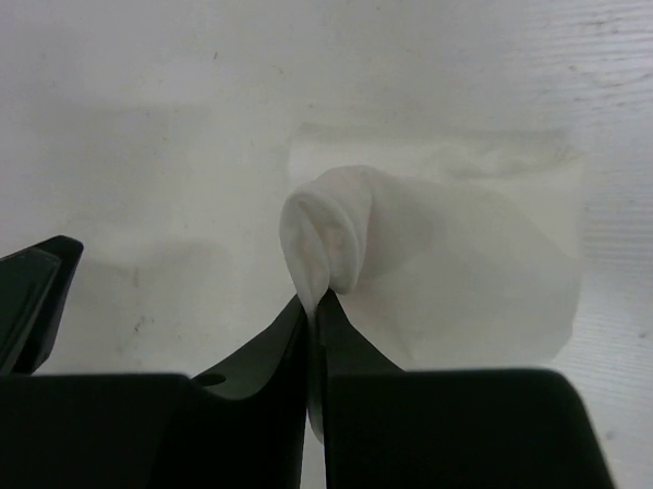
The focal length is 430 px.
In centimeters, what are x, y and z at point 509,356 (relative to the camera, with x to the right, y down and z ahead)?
(10.5, 6.4, 24.4)

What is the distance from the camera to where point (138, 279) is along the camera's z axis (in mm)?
373

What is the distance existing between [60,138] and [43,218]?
0.088 m

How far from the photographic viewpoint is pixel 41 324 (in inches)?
8.10

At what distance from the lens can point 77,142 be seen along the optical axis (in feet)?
1.218

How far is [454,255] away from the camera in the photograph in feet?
0.805

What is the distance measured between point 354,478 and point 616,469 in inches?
10.91

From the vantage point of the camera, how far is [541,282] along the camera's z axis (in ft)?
0.749

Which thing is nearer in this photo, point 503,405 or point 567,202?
point 503,405

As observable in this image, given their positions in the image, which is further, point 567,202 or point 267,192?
point 267,192

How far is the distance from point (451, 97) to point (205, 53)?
0.172 metres

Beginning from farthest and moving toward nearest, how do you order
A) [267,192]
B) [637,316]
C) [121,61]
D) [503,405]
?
[121,61], [267,192], [637,316], [503,405]

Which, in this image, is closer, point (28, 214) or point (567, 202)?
point (567, 202)

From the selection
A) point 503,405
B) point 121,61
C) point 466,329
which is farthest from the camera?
point 121,61

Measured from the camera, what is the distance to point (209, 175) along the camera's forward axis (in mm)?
313

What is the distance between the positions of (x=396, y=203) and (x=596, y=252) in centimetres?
10.7

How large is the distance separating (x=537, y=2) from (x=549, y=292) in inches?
5.72

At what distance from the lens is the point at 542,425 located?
3.1 cm

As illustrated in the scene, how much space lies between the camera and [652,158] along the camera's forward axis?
0.640 ft

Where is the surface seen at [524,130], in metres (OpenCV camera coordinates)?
(0.101, -0.058, 0.216)

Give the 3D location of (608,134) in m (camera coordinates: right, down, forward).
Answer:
(0.135, -0.052, 0.201)

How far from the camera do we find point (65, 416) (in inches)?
1.27

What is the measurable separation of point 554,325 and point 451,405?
0.230m
